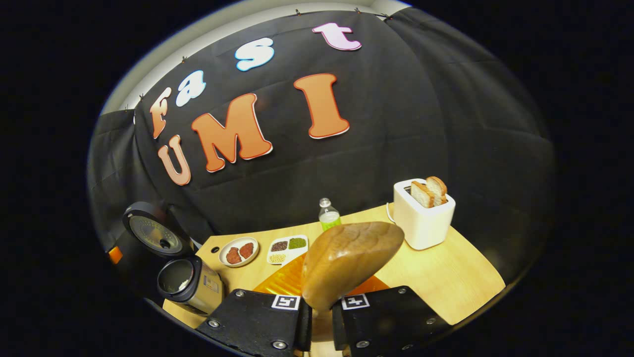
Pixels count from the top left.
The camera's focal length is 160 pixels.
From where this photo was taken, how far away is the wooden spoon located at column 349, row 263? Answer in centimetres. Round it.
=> roughly 6 cm
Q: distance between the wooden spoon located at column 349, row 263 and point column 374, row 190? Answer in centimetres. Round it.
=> roughly 68 cm
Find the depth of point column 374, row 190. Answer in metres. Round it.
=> roughly 0.69 m
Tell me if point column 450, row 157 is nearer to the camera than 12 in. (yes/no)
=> no
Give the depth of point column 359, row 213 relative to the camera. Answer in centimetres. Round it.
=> roughly 67 cm
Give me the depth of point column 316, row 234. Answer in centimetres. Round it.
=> roughly 61 cm
